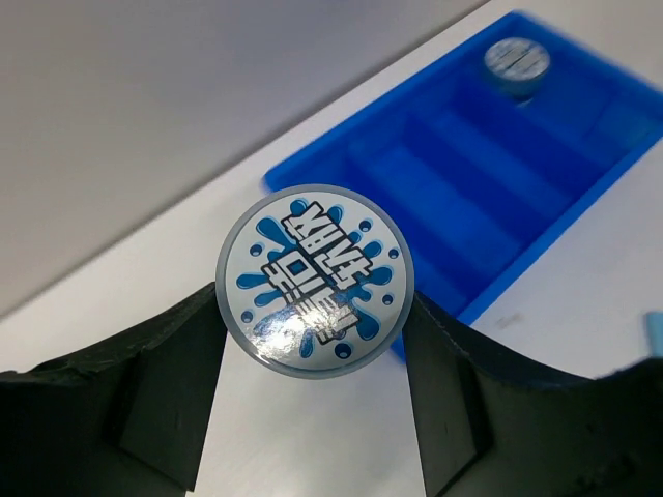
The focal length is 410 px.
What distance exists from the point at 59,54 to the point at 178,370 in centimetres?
26.6

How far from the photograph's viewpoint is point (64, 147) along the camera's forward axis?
0.31 meters

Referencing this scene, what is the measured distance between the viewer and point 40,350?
35.8cm

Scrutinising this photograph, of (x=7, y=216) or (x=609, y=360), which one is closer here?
(x=7, y=216)

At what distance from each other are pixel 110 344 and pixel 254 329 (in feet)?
0.14

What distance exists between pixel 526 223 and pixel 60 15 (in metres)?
0.39

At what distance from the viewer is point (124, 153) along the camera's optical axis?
34.9cm

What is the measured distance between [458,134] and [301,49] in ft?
0.64

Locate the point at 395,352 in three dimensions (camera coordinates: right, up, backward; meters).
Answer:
(0.054, -0.085, -0.347)

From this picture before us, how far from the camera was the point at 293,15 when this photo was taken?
14.38 inches

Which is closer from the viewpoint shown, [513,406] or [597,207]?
[513,406]

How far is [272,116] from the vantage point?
444 millimetres

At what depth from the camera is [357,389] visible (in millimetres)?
341

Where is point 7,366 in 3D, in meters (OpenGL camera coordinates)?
(-0.284, -0.100, -0.353)

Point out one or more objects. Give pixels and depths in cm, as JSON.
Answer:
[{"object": "round roll", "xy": [314, 279], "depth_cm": 12.7}]

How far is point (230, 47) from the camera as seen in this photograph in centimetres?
34.5

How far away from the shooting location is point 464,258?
0.36 metres
